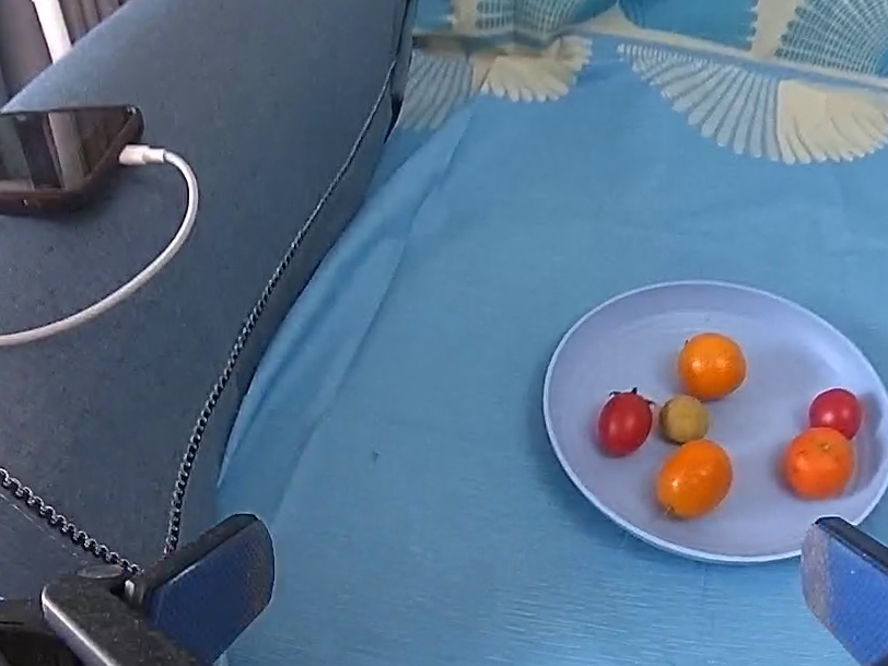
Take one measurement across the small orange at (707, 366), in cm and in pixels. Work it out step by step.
Actual span ≈ 3.8 cm
Edge pixels: (679, 376), (743, 354)
Apparent span = sqrt((743 - 679)^2 + (376 - 354)^2) = 68 px
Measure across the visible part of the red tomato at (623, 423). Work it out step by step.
Actual span ≈ 3.5 cm
Edge pixels: (602, 449), (645, 398)
Apparent span = sqrt((645 - 602)^2 + (449 - 398)^2) = 67 px
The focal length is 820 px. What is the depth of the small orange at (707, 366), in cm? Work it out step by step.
Distance = focal length * actual span / apparent span = 820 * 3.8 / 68 = 45.8 cm
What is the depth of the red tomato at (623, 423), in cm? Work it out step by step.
Distance = focal length * actual span / apparent span = 820 * 3.5 / 67 = 42.8 cm
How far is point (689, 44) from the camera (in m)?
0.712
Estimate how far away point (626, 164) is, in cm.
61.7
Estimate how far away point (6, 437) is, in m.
0.260
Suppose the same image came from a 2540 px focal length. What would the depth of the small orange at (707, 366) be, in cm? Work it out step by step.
Distance = focal length * actual span / apparent span = 2540 * 3.8 / 68 = 141.9 cm
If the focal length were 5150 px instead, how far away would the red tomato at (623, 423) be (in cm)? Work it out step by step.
Distance = focal length * actual span / apparent span = 5150 * 3.5 / 67 = 269.0 cm
